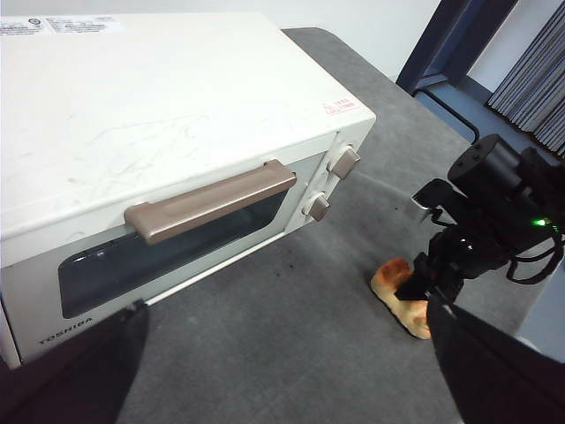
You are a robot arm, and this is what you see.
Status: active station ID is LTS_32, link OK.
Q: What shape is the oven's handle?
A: A long, straight bar
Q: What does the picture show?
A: A white Toshiba toaster oven sits on a dark grey surface while a black robot arm reaches toward a piece of bread beside it.
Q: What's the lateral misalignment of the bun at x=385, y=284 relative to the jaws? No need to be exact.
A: Right by 123 millimeters
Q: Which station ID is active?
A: The active station ID is LTS_32.
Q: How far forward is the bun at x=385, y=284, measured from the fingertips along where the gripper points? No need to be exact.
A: 349 millimeters
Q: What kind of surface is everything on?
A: A dark grey tabletop
